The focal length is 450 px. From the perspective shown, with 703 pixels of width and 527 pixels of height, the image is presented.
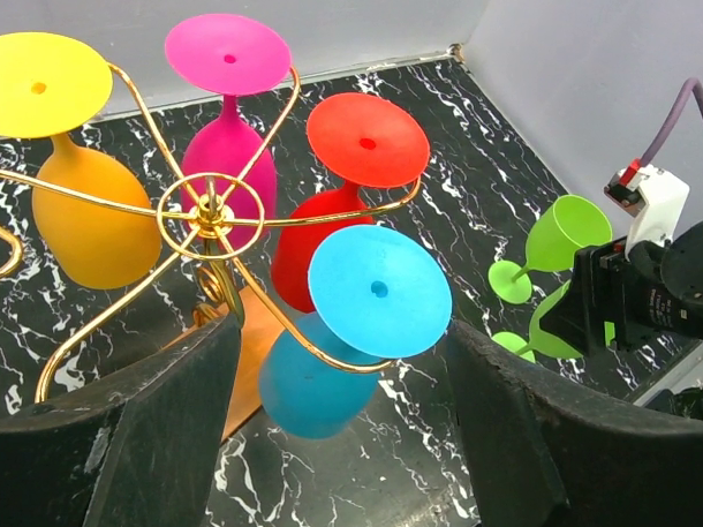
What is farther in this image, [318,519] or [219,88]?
[318,519]

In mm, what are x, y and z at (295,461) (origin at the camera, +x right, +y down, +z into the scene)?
(-61, 217, 487)

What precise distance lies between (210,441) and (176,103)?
2.237 feet

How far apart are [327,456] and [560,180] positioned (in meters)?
0.672

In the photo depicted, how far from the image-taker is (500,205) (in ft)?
2.544

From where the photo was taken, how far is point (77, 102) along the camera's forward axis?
0.230 metres

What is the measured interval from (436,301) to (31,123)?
0.218 meters

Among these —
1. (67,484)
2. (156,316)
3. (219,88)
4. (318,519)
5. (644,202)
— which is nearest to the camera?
(67,484)

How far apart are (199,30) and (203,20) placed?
10 millimetres

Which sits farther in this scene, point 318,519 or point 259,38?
point 318,519

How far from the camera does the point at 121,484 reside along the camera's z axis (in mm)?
73

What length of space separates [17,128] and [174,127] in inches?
19.04

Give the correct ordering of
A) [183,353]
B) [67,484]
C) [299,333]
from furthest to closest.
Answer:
1. [299,333]
2. [183,353]
3. [67,484]

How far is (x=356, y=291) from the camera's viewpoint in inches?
8.63

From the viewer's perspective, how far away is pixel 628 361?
0.686m

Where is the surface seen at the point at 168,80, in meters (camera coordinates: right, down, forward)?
(-0.275, -0.276, 0.675)

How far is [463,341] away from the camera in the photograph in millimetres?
127

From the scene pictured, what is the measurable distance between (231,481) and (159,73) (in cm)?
56.4

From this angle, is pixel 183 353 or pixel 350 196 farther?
pixel 350 196

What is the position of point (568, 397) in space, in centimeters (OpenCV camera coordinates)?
(4.0, 2.4, 8.2)

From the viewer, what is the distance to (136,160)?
620 millimetres

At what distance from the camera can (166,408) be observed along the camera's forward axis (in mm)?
91

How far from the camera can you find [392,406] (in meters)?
0.548
